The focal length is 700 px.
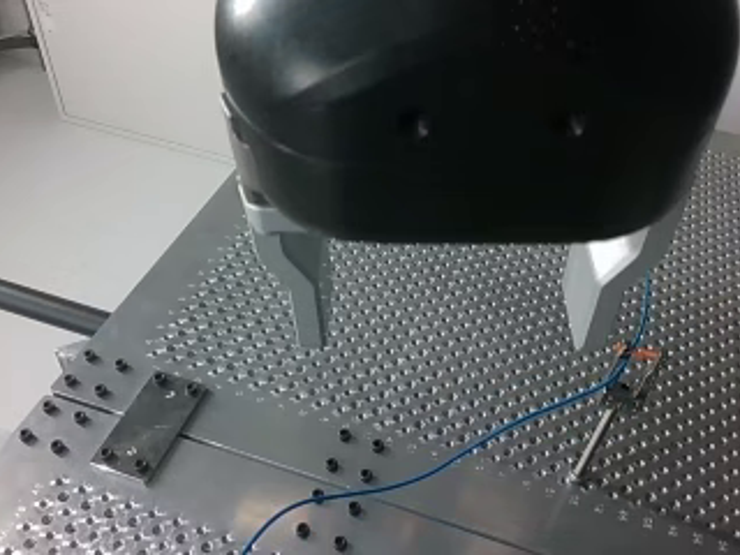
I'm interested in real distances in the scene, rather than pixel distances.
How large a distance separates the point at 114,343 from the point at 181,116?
1.385 meters

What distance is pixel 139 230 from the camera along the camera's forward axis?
174.2 centimetres

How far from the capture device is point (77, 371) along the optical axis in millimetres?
631

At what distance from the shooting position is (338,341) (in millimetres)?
675

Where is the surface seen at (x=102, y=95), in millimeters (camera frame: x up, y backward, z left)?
(494, -1970, 726)

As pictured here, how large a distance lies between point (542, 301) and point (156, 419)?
395 mm

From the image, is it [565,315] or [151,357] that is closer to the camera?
[151,357]

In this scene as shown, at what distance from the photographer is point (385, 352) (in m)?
0.667

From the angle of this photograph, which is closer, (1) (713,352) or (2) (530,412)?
(2) (530,412)

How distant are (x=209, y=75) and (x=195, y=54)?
0.057 m

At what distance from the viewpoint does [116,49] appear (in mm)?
1845

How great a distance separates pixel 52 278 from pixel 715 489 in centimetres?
145.0

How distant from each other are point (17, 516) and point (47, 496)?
2.4 centimetres

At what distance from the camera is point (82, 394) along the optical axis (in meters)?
0.614

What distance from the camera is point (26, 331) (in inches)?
61.76

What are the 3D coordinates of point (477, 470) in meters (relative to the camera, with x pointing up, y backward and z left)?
(-0.162, -0.581, -0.090)

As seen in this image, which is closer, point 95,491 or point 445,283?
point 95,491

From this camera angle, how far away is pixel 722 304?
0.742 metres

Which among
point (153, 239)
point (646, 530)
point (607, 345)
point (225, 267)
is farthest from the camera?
point (153, 239)

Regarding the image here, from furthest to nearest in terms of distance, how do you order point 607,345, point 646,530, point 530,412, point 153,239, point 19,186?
point 19,186, point 153,239, point 607,345, point 530,412, point 646,530

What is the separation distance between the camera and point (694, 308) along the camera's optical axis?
2.409ft

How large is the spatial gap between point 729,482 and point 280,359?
40.8cm

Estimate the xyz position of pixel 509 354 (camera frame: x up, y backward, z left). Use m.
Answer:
(-0.075, -0.674, -0.136)
